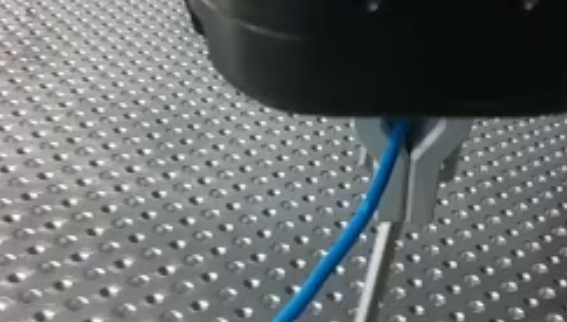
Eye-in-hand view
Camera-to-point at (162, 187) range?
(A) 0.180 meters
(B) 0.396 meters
B
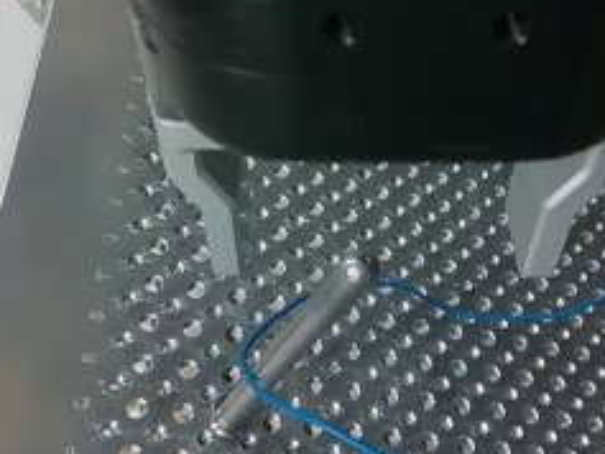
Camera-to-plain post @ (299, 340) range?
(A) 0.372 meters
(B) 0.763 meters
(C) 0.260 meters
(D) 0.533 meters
C
